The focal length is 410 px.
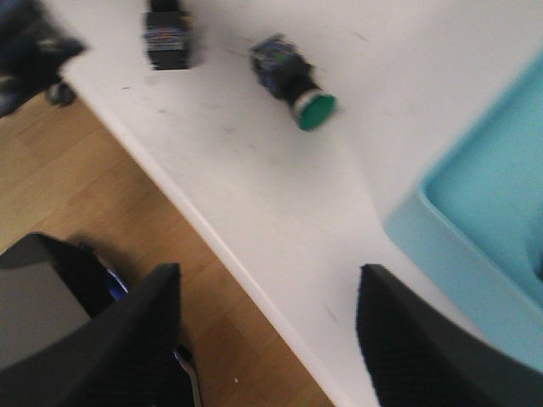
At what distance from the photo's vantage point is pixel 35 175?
43.06 inches

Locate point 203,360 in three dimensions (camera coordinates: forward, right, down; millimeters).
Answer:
(1021, -175, 406)

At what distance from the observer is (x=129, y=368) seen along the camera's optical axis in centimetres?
9.9

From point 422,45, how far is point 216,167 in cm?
22.4

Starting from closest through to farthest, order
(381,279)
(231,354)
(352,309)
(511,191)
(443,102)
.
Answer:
(381,279) < (352,309) < (511,191) < (443,102) < (231,354)

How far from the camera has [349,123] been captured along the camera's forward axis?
0.36 m

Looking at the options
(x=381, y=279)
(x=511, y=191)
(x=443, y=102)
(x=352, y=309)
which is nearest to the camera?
(x=381, y=279)

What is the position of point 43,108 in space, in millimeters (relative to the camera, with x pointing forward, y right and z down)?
(1147, -632, -235)

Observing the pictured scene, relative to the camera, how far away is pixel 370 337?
4.90 inches

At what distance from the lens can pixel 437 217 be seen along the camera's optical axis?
0.777 feet

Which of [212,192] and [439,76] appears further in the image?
[439,76]

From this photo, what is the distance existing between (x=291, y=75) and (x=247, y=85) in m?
0.05

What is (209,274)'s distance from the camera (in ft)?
3.50

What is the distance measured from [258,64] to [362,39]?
4.42 inches

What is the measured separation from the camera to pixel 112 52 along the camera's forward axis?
372mm

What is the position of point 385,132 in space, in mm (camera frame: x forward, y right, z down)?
(362, 96, -54)

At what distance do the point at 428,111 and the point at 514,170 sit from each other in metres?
0.09

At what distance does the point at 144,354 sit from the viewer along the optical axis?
10.8 centimetres

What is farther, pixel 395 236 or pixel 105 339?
pixel 395 236

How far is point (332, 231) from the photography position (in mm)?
333

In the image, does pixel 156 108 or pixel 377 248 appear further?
pixel 156 108

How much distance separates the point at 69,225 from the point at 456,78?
0.99 m

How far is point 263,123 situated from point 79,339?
296 millimetres
